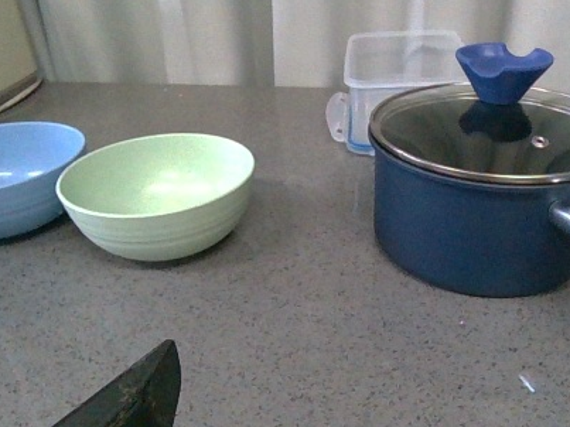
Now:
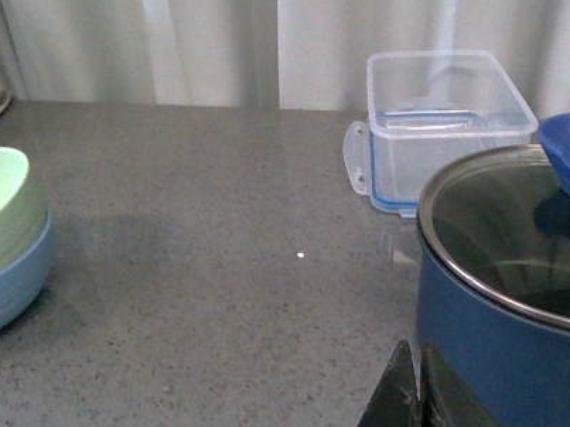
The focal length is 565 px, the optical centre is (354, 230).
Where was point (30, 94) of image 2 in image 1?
[58, 76]
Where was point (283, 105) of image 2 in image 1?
[277, 83]
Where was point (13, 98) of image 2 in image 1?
[44, 79]
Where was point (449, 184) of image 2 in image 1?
[399, 108]
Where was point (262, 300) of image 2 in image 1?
[252, 211]
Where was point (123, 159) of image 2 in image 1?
[139, 122]
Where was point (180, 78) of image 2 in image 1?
[188, 60]
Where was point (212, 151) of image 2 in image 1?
[215, 116]
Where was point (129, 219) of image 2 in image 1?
hidden
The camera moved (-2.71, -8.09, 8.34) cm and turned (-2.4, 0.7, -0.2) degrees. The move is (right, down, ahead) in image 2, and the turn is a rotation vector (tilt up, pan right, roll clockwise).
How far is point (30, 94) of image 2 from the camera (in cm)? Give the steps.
Same point in image 1: (58, 76)
Lens distortion: small
Without the rotation = (58, 76) rotated by (2.4, -0.7, 0.2) degrees = (46, 48)
Disparity in y = 48 - 94 = -46 px
Pixels from centre = 48 - 230 = -182 px
Depth = (focal length × move down - pixels from centre × move ahead) / disparity = (565 × (-8.09) - (-182) × 8.34) / (-46) = (-4570.85 - (-1517.88)) / (-46) = -3052.97 / (-46) = 66.4 cm
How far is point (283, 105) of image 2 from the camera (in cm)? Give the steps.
Same point in image 1: (277, 83)
Lens distortion: small
Without the rotation = (277, 83) rotated by (2.4, -0.7, 0.2) degrees = (270, 57)
Disparity in y = 57 - 105 = -48 px
Pixels from centre = 57 - 230 = -173 px
Depth = (focal length × move down - pixels from centre × move ahead) / disparity = (565 × (-8.09) - (-173) × 8.34) / (-48) = (-4570.85 - (-1442.82)) / (-48) = -3128.03 / (-48) = 65.2 cm
